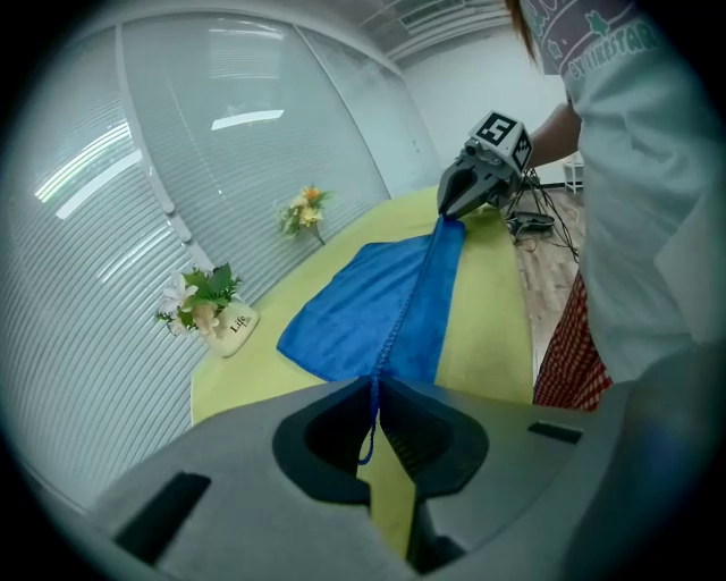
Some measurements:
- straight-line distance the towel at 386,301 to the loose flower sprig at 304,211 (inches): 20.0
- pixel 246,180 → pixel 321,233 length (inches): 13.7
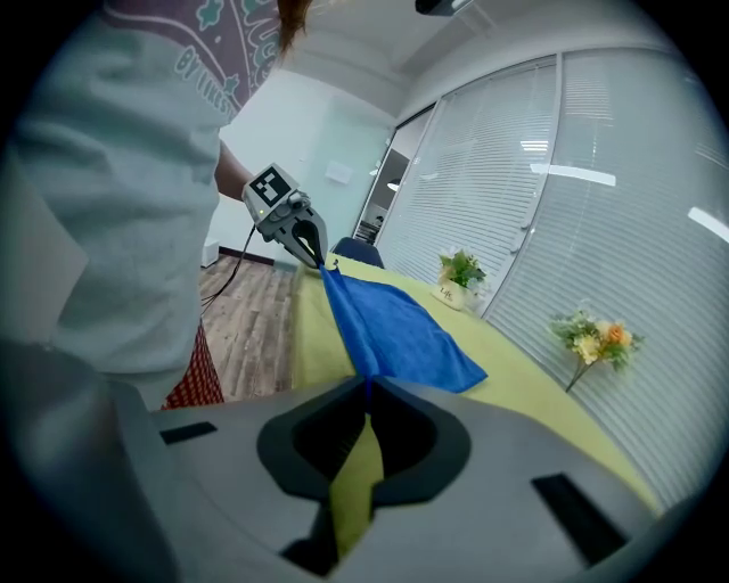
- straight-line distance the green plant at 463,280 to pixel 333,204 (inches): 78.5
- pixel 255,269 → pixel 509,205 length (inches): 93.8
